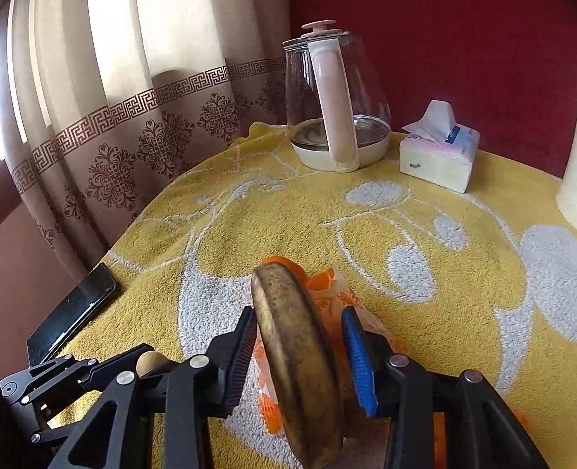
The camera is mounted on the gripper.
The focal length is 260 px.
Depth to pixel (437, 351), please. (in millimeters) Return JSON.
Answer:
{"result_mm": 132}
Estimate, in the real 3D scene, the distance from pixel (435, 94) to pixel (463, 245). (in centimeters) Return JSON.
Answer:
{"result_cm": 71.2}
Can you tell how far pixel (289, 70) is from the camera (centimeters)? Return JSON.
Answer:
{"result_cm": 30.1}
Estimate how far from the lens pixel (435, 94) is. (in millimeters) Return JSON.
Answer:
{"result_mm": 626}
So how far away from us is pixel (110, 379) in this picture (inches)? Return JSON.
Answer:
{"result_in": 4.6}
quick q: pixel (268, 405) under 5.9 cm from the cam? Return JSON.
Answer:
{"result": false}
